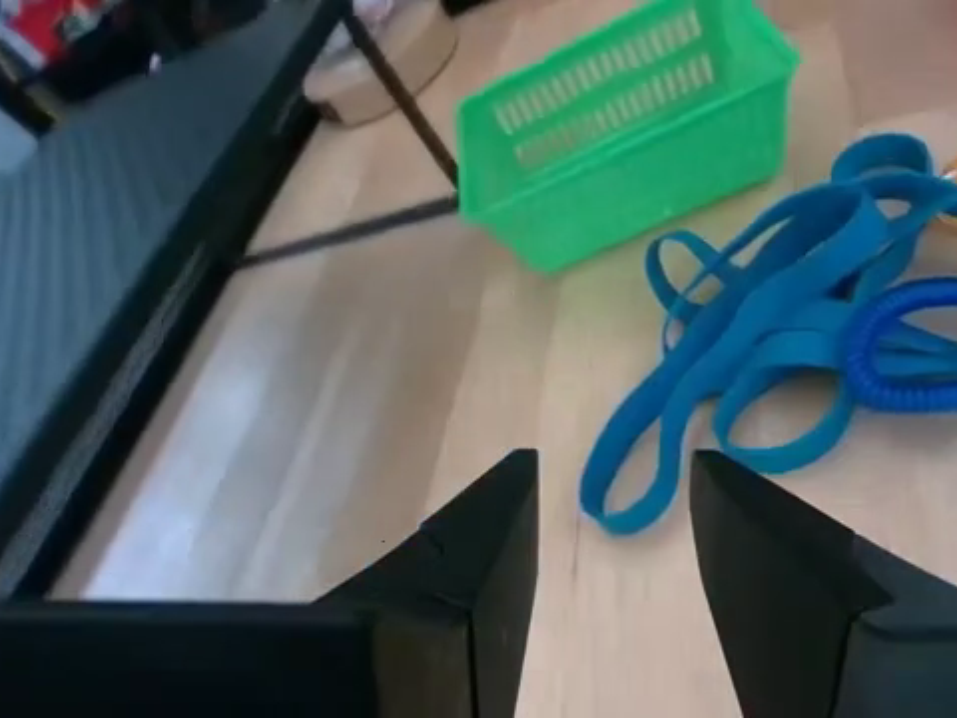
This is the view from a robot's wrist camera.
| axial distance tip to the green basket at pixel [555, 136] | 428 millimeters |
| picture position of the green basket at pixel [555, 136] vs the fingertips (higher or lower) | higher |
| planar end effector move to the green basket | 8 millimeters to the left, then 49 millimeters up |
